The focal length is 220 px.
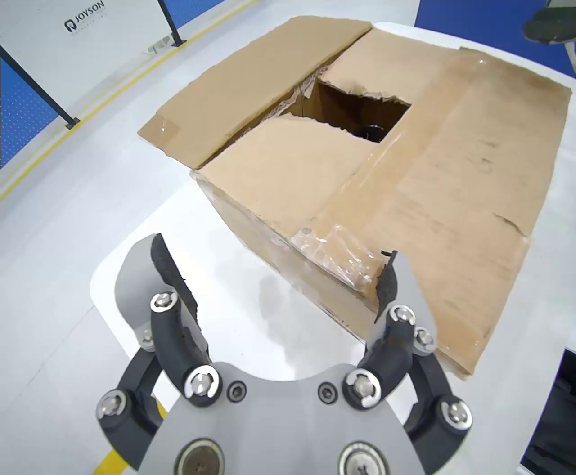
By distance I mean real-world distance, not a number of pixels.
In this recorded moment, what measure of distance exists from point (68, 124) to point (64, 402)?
2.23 m

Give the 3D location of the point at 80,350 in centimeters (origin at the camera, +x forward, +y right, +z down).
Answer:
(98.0, -96.6, 53.3)

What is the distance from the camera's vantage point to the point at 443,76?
192mm

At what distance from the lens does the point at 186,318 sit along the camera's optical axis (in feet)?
0.26

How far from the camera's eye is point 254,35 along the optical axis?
6.530 feet

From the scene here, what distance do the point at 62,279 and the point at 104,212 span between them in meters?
0.45

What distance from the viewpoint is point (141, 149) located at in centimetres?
152.2

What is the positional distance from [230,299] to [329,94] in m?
0.28

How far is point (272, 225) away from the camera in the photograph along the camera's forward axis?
0.15 metres

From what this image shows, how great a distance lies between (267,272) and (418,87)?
0.27 metres

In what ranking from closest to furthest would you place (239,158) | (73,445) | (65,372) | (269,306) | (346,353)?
(239,158) < (346,353) < (269,306) < (73,445) < (65,372)

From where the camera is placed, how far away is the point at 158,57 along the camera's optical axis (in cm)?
212.3

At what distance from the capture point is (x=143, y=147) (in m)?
1.52

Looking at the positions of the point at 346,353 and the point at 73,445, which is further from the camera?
the point at 73,445

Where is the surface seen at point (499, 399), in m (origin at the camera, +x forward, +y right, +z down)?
(0.202, 0.236, 0.170)

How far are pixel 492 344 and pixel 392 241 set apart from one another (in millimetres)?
234

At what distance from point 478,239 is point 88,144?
2.42 m

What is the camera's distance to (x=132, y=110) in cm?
175.6

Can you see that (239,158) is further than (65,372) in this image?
No

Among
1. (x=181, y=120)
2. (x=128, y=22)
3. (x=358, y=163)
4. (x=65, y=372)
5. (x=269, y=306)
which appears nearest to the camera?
(x=358, y=163)

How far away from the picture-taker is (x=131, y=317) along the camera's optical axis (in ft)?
0.24

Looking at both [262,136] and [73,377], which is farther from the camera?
[73,377]

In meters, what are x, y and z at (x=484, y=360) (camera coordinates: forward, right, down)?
(0.221, 0.229, 0.134)
